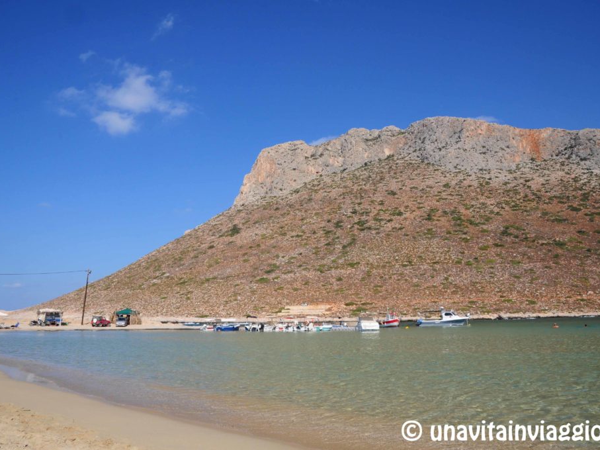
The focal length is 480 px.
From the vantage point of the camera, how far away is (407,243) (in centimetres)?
7428

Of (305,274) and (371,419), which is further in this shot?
(305,274)

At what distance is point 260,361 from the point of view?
26377mm

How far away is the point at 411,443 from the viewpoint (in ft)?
35.5

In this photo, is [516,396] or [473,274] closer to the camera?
[516,396]

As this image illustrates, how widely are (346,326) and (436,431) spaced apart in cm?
4322

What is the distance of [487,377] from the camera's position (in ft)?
63.2

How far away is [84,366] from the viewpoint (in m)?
24.8

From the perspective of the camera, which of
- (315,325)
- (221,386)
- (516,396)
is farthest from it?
(315,325)

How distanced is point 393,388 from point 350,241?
61.2 meters

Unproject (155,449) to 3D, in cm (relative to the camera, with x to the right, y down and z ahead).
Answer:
(-286, 445, 961)

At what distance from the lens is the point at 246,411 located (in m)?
14.2

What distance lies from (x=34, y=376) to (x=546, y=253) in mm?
66217

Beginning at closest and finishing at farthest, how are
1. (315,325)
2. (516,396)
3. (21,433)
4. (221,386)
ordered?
1. (21,433)
2. (516,396)
3. (221,386)
4. (315,325)

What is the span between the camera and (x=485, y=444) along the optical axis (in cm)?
1086

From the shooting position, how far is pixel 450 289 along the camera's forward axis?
63.1 meters

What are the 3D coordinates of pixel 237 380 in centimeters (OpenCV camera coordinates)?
(-256, 642, 1993)

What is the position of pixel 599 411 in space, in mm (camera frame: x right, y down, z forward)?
(8428, 5253, 13613)

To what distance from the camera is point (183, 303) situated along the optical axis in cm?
7028

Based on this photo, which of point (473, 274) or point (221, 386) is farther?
point (473, 274)

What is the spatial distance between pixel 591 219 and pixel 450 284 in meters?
28.7

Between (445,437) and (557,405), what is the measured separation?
506 cm

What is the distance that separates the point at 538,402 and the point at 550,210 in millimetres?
73617
